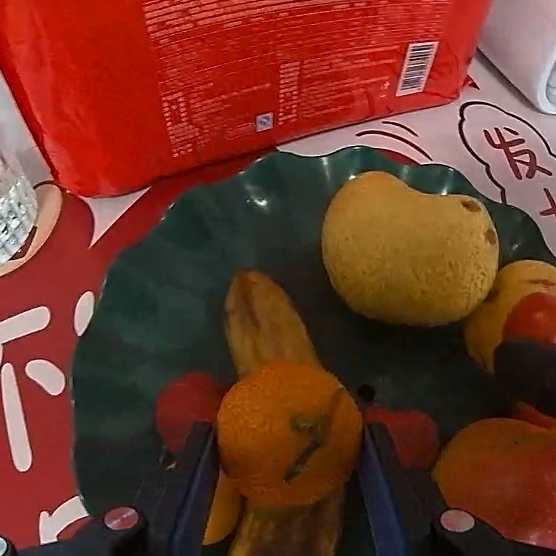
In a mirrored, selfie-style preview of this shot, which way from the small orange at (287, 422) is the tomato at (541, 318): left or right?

left

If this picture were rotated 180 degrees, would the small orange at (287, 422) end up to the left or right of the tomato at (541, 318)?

right

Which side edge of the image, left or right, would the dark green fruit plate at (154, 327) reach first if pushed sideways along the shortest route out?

left

